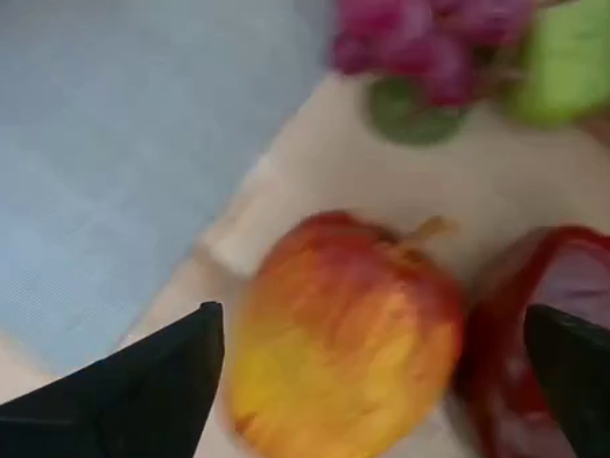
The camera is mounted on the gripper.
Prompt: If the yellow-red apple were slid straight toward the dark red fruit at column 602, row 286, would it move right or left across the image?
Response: right

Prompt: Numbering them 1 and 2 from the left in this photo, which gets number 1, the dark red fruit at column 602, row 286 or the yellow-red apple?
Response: the yellow-red apple

